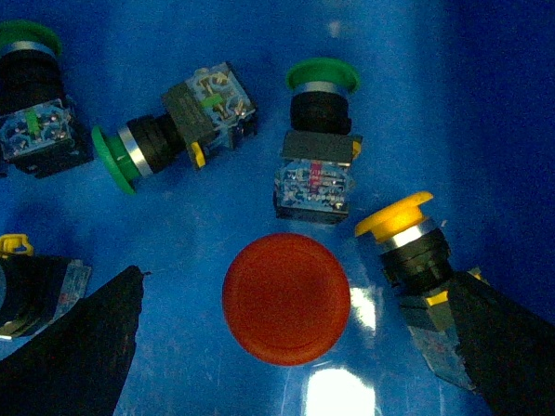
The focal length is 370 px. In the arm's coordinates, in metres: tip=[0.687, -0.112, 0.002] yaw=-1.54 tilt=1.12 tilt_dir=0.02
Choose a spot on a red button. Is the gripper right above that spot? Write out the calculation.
Red button: at (284, 297)
Going straight down, the gripper lands at: (284, 288)
Gap right in the image ≈ 0.000 m
Gap up in the image ≈ -0.002 m
Image right, in the arm's axes = (cos(yaw), sin(yaw)) = (cos(-1.54), sin(-1.54)) = (0.031, -1.000)
Image up, in the arm's axes = (-sin(yaw), cos(yaw)) = (1.000, 0.031)
Move = gap right × image right + gap up × image up = 0.000 × (0.031, -1.000) + (-0.002) × (1.000, 0.031) = (-0.002, 0.000) m
Target = tip + move = (0.687, -0.112) + (-0.002, 0.000) = (0.685, -0.112) m
Length of the move = √((-0.002)² + 0.000²) = 0.002 m
Lined up (within 0.02 m)? 0.002 < 0.02, so yes
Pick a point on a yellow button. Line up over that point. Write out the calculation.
Yellow button: at (396, 220)
Going straight down, the gripper lands at: (284, 288)
Gap right in the image ≈ 0.053 m
Gap up in the image ≈ 0.043 m
Image right, in the arm's axes = (cos(yaw), sin(yaw)) = (cos(-1.54), sin(-1.54)) = (0.031, -1.000)
Image up, in the arm's axes = (-sin(yaw), cos(yaw)) = (1.000, 0.031)
Move = gap right × image right + gap up × image up = 0.053 × (0.031, -1.000) + 0.043 × (1.000, 0.031) = (0.045, -0.052) m
Target = tip + move = (0.687, -0.112) + (0.045, -0.052) = (0.732, -0.164) m
Length of the move = √(0.045² + (-0.052)²) = 0.069 m
Lined up already (within 0.02 m)? 0.069 ≥ 0.02, so no
